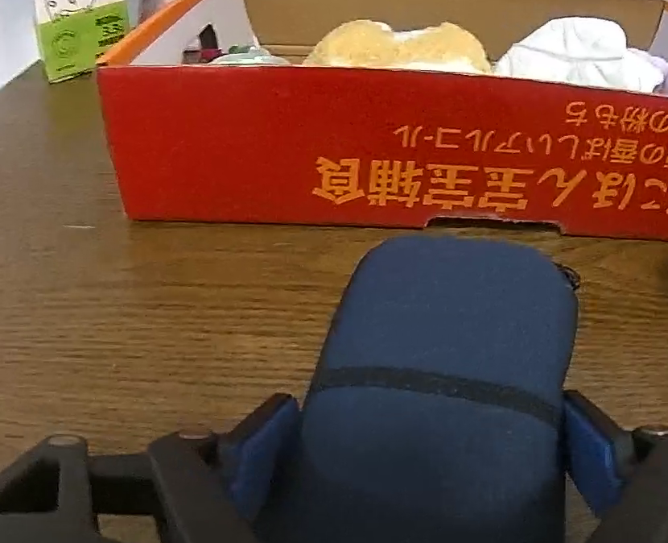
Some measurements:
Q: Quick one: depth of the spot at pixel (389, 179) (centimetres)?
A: Around 23.4cm
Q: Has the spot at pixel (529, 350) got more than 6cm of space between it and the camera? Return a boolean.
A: True
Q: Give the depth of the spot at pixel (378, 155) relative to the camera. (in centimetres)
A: Around 22.8cm
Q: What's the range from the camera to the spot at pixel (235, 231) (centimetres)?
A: Around 25.3cm
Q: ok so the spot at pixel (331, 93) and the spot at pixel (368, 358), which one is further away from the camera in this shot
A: The spot at pixel (331, 93)
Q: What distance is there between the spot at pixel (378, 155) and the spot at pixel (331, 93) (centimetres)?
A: Around 3.2cm
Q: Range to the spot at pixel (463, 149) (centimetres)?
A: Around 22.3cm
